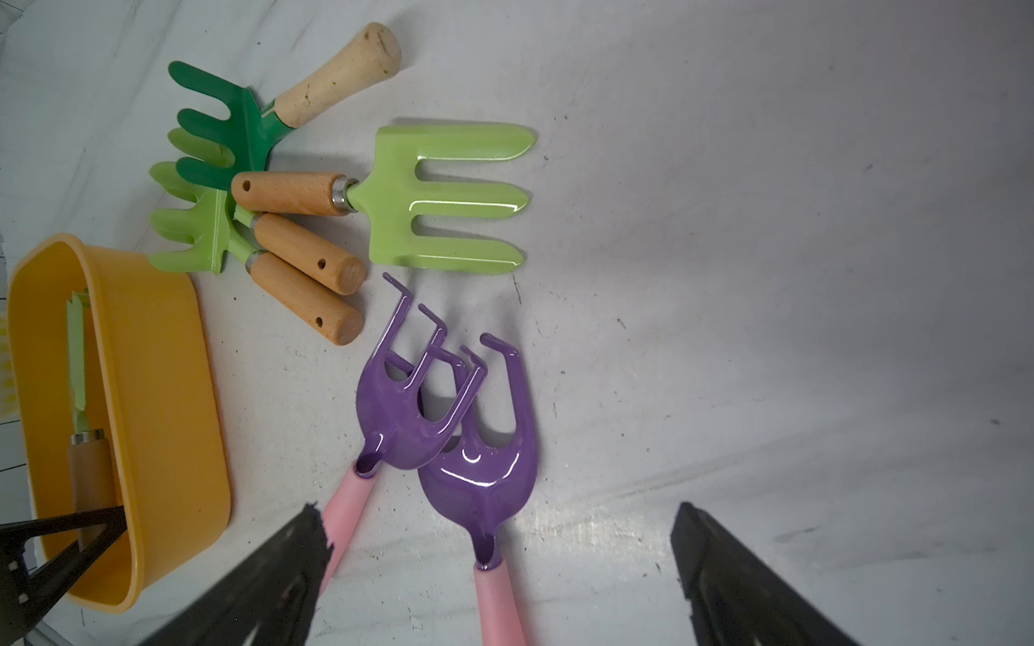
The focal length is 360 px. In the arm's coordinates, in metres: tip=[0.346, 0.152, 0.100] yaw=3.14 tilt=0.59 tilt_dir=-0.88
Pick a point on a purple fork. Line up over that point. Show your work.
Purple fork: pixel (475, 481)
Going straight down, the gripper lands at: (576, 434)
Error right in the image ≈ -0.051 m
Error up in the image ≈ -0.027 m
Image right, in the arm's axes = (cos(yaw), sin(yaw)) = (cos(3.14), sin(3.14)) = (-1.000, 0.002)
Image up, in the arm's axes = (-sin(yaw), cos(yaw)) = (-0.002, -1.000)
Move = error right × image right + error up × image up = -0.051 × (-1.000, 0.002) + (-0.027) × (-0.002, -1.000) = (0.051, 0.027) m
Target = tip + move = (0.346, 0.152) + (0.051, 0.027) = (0.397, 0.179) m
Distance to move = √(0.051² + 0.027²) = 0.058 m
Already lined up (within 0.02 m)? 0.058 ≥ 0.02, so no
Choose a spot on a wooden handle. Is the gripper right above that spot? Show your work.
Wooden handle: pixel (368, 61)
Going straight down, the gripper lands at: (576, 434)
Error right in the image ≈ -0.102 m
Error up in the image ≈ 0.173 m
Image right, in the arm's axes = (cos(yaw), sin(yaw)) = (cos(3.14), sin(3.14)) = (-1.000, 0.002)
Image up, in the arm's axes = (-sin(yaw), cos(yaw)) = (-0.002, -1.000)
Move = error right × image right + error up × image up = -0.102 × (-1.000, 0.002) + 0.173 × (-0.002, -1.000) = (0.102, -0.173) m
Target = tip + move = (0.346, 0.152) + (0.102, -0.173) = (0.448, -0.021) m
Distance to move = √(0.102² + (-0.173)²) = 0.201 m
Lined up (within 0.02 m)? 0.201 ≥ 0.02, so no
